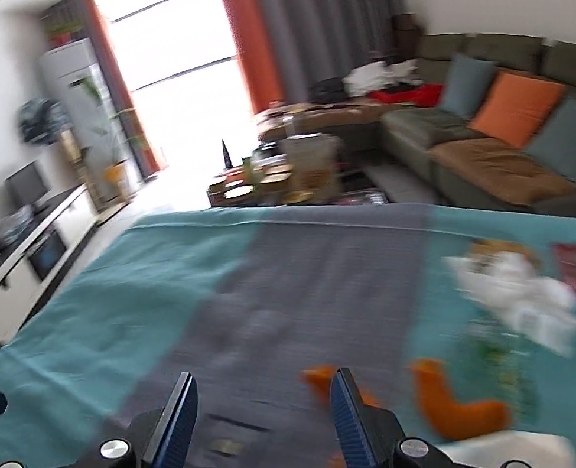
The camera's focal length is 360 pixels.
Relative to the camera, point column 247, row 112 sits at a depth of 3.63 meters.
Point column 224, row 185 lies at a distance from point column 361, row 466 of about 1.09 meters.
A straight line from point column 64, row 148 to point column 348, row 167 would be 2.61 meters long.
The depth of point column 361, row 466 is 0.07 meters.
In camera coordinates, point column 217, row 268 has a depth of 0.31 meters.
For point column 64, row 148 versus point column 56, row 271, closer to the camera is point column 56, row 271.
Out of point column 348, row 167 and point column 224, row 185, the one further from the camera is point column 348, row 167.
